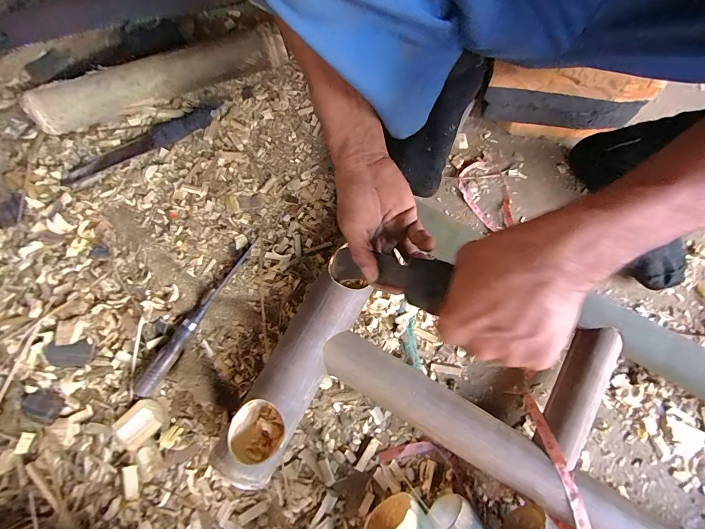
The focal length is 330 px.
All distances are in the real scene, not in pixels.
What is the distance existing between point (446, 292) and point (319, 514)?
33.4cm

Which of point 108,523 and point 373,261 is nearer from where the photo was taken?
point 373,261

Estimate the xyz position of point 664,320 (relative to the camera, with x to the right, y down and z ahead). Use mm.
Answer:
(445, 80, 469)

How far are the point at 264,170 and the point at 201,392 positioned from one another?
0.343 m

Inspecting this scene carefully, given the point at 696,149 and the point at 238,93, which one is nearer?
the point at 696,149

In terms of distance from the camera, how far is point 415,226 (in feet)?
1.160

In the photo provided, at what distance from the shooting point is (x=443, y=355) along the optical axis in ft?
1.525

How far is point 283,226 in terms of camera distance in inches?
20.03

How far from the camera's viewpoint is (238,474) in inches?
14.03

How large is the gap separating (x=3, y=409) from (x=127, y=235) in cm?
26.7

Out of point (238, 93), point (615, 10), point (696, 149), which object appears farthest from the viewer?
point (238, 93)

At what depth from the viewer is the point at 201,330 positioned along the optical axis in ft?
1.534

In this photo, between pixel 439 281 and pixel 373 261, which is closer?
pixel 439 281

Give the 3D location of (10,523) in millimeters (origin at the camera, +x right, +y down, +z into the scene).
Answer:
(-426, 322, 409)

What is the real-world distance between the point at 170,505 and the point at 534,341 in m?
0.477

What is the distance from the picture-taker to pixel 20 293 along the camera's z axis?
1.537 ft

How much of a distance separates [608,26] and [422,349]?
40.3cm

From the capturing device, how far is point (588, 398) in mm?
393

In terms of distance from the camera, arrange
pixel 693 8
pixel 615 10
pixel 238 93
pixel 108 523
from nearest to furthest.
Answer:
pixel 693 8 → pixel 615 10 → pixel 108 523 → pixel 238 93

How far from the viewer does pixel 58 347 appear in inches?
17.61

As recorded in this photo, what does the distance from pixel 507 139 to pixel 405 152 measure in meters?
0.233

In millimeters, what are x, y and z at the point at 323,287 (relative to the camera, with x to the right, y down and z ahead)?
(-37, 30, 422)

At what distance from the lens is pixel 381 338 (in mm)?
463
